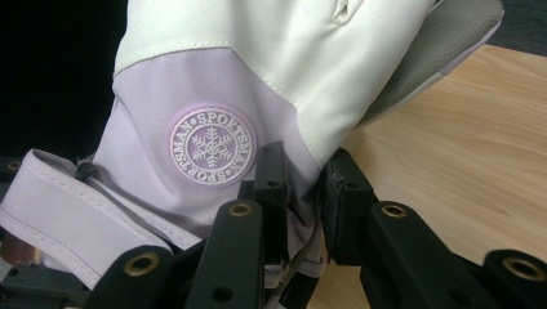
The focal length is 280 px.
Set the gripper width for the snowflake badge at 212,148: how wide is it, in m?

~0.027m

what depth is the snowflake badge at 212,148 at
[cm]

~9.2cm

